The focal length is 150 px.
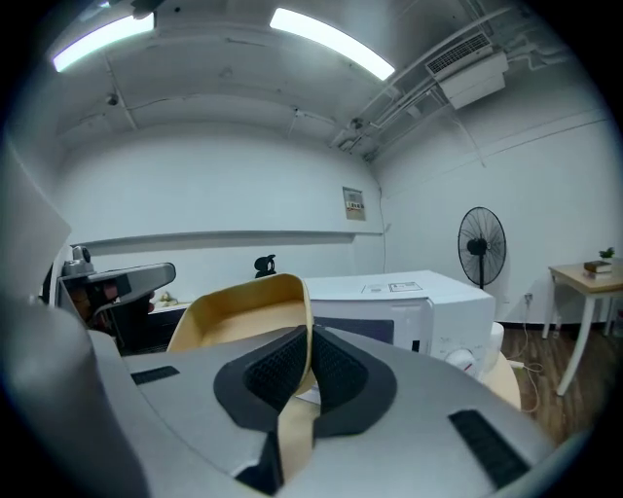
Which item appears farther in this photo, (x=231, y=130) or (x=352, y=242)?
(x=352, y=242)

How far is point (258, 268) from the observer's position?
5.161 feet

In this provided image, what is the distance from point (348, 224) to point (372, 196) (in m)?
0.92

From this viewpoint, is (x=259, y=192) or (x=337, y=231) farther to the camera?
(x=337, y=231)

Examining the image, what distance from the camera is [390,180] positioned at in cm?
242.9

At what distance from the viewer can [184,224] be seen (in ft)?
4.23

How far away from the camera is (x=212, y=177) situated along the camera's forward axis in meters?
1.45

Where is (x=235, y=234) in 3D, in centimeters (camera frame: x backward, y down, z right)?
(-162.5, -17.5, -91.4)

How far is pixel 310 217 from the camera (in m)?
1.99

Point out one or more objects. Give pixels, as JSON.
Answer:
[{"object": "microwave", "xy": [399, 298]}]

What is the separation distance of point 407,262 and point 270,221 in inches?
91.60

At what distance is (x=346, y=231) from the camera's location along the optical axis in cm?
226.0

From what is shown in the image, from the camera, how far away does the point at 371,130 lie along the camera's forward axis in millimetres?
2029

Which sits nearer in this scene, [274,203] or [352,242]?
[274,203]

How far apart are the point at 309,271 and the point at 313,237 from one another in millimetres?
498

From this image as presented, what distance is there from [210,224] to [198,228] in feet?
0.48

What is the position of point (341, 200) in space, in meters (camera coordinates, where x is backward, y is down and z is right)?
(-2.271, -0.788, 0.477)

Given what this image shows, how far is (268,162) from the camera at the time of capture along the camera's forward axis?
177.2cm
